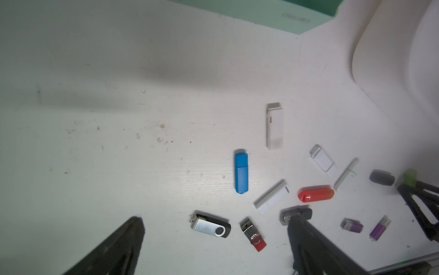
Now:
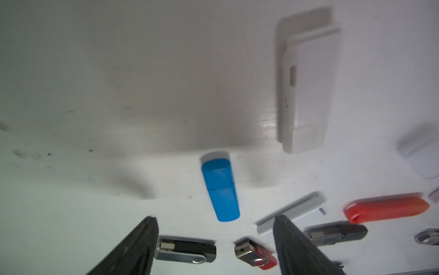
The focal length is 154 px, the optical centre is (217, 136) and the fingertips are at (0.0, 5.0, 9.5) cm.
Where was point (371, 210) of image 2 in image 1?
[310, 194]
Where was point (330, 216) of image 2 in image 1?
[291, 196]
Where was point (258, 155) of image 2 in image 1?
[257, 153]
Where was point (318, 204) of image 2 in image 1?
[284, 185]
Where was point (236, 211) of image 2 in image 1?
[247, 186]
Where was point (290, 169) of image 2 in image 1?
[270, 163]
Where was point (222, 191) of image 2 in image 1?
[243, 169]
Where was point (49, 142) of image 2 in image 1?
[176, 135]
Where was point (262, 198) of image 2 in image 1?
[258, 182]
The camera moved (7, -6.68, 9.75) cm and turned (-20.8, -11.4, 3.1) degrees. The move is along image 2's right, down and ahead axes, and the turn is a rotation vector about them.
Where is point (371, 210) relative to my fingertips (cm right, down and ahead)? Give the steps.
Same point in image 1: (310, 194)
Lens distortion: small
Corrected for the turn = (310, 194) rotated by (20.8, 11.4, -3.1) degrees = (352, 133)
Shift in y = 133 - 210 = -77 px
Pixels from centre = 133 - 136 = -3 px
Depth = (focal length * move down - pixels from centre * move ahead) / shift = (154 * (-6.68) - (-3) * 9.75) / (-77) = (-1028.72 - (-29.25)) / (-77) = -999.47 / (-77) = 13.0 cm
Right of the camera ~ 13.0 cm
Down from the camera ~ 5.9 cm
From the fingertips = (right, down, depth) - fingertips = (13.0, 5.9, 13.0) - (0.0, 5.0, 9.5) = (13.0, 0.9, 3.5) cm
Would closing now pinch that exact spot? no
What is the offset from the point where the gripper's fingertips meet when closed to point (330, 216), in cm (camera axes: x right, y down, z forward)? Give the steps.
Same point in image 1: (291, 196)
Lens distortion: small
Corrected for the turn = (291, 196) rotated by (20.8, 11.4, -3.1) degrees = (328, 136)
Shift in y = 136 - 216 = -80 px
Pixels from centre = 136 - 136 = 0 px
Depth = (focal length * move down - pixels from centre * move ahead) / shift = (154 * (-6.68) - 0 * 9.75) / (-80) = (-1028.72 - 0) / (-80) = -1028.72 / (-80) = 12.9 cm
Right of the camera ~ 9.5 cm
Down from the camera ~ 6.3 cm
From the fingertips = (right, down, depth) - fingertips = (9.5, 6.3, 12.9) - (0.0, 5.0, 9.5) = (9.5, 1.3, 3.4) cm
Would closing now pinch that exact spot? no
